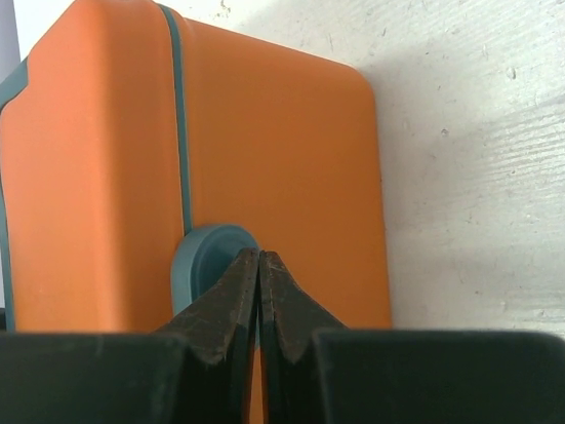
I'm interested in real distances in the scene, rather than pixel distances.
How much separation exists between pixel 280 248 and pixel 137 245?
6.3 cm

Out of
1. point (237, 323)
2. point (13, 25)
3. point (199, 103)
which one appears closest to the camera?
point (237, 323)

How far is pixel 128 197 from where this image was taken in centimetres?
13.4

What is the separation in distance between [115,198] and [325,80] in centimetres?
11.9

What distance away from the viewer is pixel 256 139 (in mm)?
174

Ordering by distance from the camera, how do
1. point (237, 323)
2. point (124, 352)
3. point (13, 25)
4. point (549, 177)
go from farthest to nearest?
point (13, 25) → point (549, 177) → point (237, 323) → point (124, 352)

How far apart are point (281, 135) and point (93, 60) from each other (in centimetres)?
7.8

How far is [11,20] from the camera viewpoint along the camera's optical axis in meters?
0.762

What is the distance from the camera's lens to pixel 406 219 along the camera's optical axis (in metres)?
0.232

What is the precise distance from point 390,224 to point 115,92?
0.157m

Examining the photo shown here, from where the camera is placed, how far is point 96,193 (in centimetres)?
13.4

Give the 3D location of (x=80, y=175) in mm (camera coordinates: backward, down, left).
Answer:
(-142, -12, 66)

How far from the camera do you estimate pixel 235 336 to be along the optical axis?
0.255ft

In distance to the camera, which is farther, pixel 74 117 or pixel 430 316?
pixel 430 316

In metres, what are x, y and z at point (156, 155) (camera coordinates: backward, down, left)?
(-0.142, -0.018, 0.041)

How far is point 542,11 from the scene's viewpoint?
0.182 metres

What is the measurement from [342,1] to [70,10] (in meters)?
0.160

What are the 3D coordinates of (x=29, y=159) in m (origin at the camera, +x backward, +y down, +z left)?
(-0.183, -0.022, 0.107)

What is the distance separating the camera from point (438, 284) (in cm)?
22.2

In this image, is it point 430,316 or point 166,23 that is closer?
point 166,23

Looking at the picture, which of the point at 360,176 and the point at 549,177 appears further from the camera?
the point at 360,176

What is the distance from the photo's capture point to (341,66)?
0.742 feet

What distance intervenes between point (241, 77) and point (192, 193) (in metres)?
0.052
